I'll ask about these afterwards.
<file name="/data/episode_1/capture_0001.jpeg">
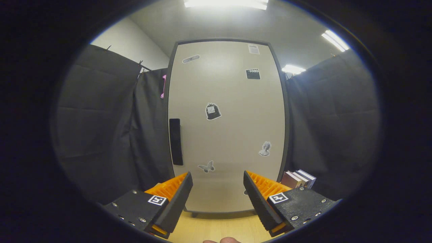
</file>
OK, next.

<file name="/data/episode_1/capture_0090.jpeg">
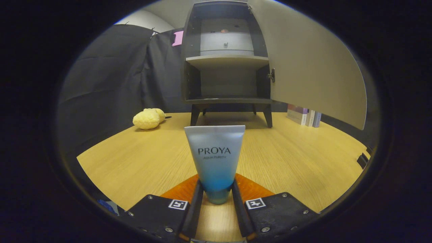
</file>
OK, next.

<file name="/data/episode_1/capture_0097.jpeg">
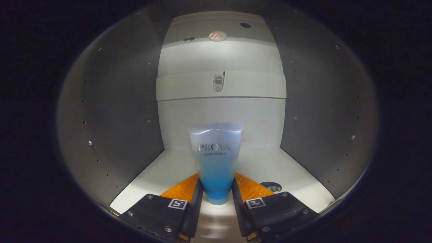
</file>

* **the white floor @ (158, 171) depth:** 18.4 centimeters
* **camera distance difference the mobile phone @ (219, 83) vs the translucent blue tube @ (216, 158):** 14.7 centimeters
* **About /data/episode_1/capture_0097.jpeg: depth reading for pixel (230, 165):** 9.5 centimeters
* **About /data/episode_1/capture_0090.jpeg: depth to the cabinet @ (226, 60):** 36.2 centimeters
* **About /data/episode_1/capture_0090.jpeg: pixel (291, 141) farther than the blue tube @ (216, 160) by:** 20.2 centimeters
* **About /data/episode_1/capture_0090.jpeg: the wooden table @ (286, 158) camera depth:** 20.7 centimeters
